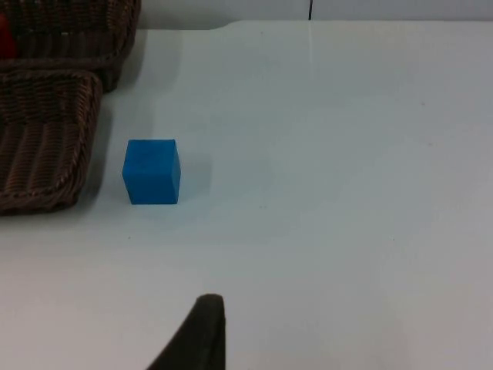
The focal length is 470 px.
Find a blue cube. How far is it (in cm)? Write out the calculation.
Position in the image: (151, 173)
Edge pixels: (151, 139), (151, 203)
Span in the image = 203 - 139 = 64 px
Real span ≈ 6.7 cm
Distance from the camera = focal length · real span / span in the image = 470 · 6.7 / 64 = 49.2 cm
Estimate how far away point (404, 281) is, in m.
0.44
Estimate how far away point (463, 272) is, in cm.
44.4
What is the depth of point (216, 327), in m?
0.09
